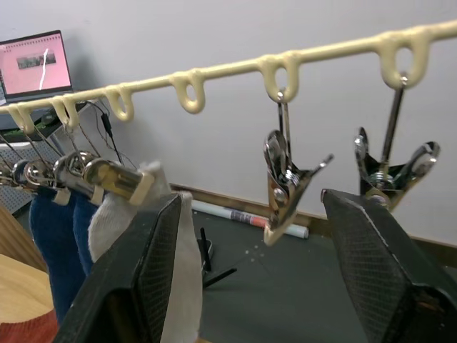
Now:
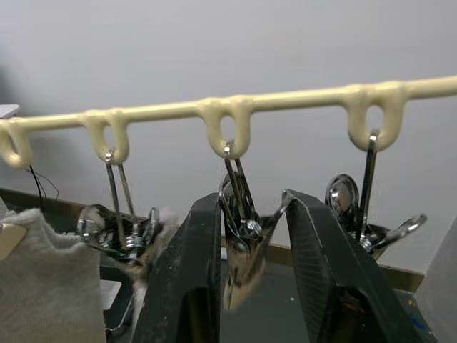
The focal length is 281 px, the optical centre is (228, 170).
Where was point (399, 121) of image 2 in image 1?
moved
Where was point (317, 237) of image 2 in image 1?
on the gripper
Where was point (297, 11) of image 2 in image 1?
out of view
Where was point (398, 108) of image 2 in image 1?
moved
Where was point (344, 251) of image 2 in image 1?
on the gripper
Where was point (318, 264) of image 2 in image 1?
on the gripper
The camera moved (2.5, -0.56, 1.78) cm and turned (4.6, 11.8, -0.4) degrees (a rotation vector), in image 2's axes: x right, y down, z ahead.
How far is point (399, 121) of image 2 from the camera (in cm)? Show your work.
In image 1: it moved, so can't triangulate
Estimated depth ≈ 8.4 cm
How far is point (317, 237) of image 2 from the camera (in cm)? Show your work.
In image 1: it moves with the camera, so can't triangulate
Estimated depth ≈ 7.1 cm
